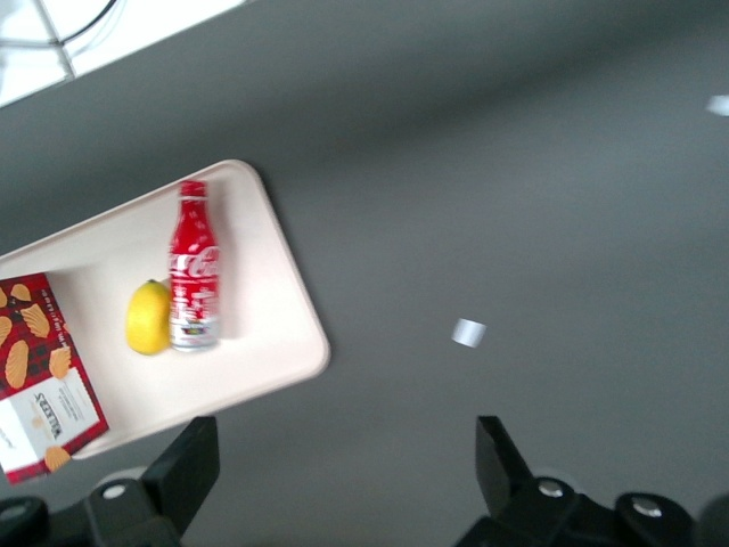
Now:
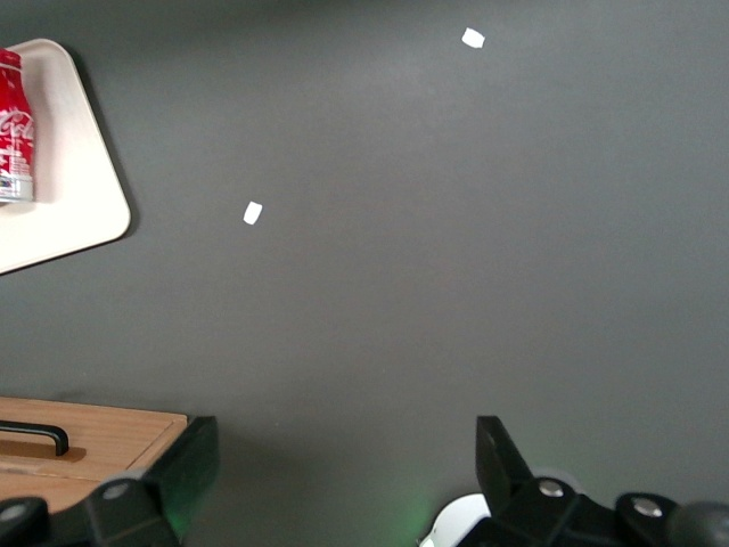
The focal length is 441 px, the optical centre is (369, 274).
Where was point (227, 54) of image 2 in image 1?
[431, 152]
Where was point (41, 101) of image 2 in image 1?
[223, 228]
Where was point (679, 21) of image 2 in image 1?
out of view
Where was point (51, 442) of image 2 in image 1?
out of view
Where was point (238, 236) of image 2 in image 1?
[449, 356]
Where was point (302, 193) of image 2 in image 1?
[525, 304]
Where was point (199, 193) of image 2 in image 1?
[405, 313]
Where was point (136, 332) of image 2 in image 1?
[336, 474]
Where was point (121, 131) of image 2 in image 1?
[311, 251]
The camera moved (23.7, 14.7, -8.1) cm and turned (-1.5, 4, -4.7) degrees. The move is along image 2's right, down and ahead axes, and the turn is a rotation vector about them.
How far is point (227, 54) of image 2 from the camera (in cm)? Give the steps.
In image 1: (431, 152)
Lens distortion: small
Corrected for the turn = (431, 152) rotated by (1.5, -4, 4.7) degrees = (410, 145)
Shift in x = 410 - 227 = 183 px
Pixels from centre = 410 - 369 = 41 px
Depth = (focal length * move right - pixels from centre * move ahead) / shift = (441 * 23.7 - 41 * (-8.1)) / 183 = (10451.7 - (-332.1)) / 183 = 10783.8 / 183 = 58.9 cm
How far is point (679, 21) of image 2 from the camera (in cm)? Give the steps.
In image 1: out of view, so can't triangulate
Estimated depth ≈ 58.7 cm
